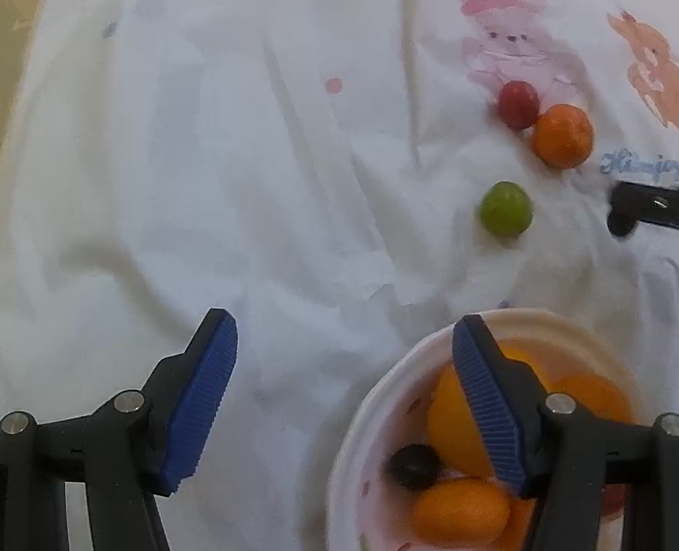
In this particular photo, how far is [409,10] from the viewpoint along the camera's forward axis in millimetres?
239

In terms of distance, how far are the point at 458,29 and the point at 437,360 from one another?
9.05 inches

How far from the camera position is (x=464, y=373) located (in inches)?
4.29

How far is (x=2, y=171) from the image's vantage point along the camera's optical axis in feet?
0.621

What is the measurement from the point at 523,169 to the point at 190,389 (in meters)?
0.236

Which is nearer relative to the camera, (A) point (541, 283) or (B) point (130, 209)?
(B) point (130, 209)

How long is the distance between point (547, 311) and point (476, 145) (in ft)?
0.365

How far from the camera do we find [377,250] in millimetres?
209

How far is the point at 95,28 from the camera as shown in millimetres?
180

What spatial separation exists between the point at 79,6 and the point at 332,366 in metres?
0.275

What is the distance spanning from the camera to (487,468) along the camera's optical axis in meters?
0.164

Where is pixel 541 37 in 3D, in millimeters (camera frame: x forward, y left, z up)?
(267, -164, 185)

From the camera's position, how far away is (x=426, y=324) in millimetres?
204

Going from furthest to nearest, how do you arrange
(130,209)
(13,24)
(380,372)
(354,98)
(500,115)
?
(13,24)
(500,115)
(354,98)
(380,372)
(130,209)

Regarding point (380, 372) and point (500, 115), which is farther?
point (500, 115)

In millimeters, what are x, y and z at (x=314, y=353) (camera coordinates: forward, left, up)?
(188, 11, -36)

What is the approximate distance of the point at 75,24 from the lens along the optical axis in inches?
7.56

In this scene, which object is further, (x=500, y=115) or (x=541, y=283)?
(x=500, y=115)

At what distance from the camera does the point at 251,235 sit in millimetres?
195

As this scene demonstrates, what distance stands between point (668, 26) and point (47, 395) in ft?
2.034

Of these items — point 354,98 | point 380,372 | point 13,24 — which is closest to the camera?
point 380,372

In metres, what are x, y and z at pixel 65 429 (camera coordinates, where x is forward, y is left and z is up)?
(0.071, 0.058, -0.035)

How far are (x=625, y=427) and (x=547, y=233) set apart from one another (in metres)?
0.188
